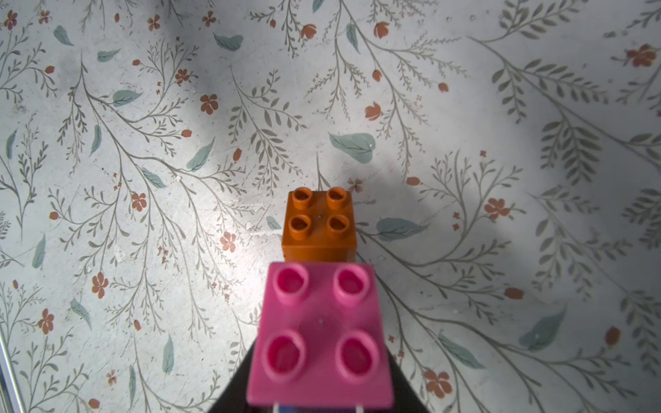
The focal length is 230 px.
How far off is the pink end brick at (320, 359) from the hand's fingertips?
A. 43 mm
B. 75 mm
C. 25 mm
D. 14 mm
A
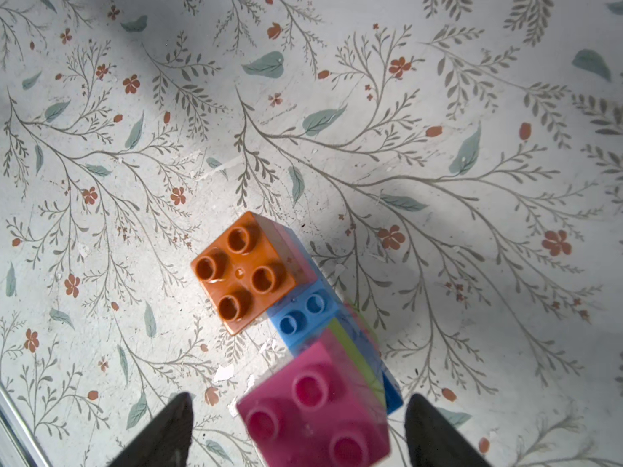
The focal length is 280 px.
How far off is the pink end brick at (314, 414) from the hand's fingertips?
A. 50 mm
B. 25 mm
B
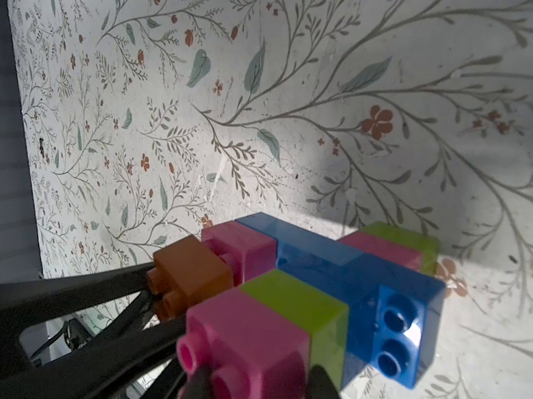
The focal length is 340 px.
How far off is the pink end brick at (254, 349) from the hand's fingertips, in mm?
16 mm
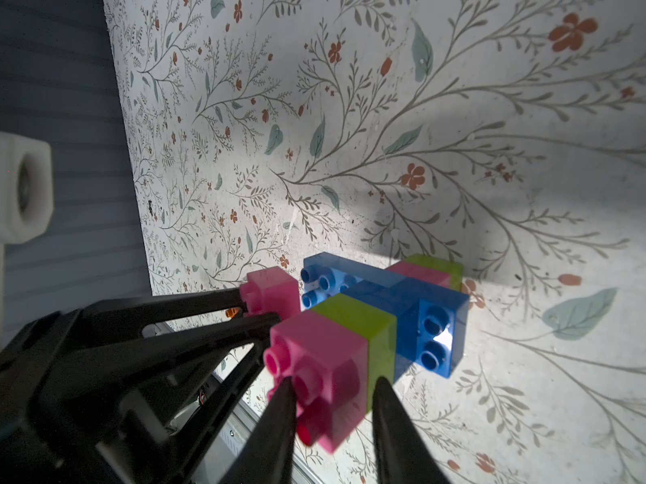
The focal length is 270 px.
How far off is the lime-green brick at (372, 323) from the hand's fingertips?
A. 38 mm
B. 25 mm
B
